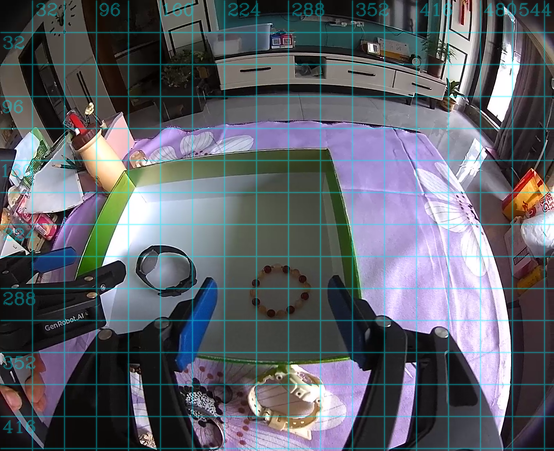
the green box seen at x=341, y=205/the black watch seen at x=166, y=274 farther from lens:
the black watch
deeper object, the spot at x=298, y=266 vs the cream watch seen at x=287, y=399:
the spot at x=298, y=266
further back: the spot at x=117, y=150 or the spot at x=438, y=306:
the spot at x=117, y=150
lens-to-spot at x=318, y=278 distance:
21 cm
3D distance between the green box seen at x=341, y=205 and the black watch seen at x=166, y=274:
21 cm
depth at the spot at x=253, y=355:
17 cm
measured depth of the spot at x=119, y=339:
6 cm
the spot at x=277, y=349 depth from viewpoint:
18 cm
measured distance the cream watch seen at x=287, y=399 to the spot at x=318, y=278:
13 cm
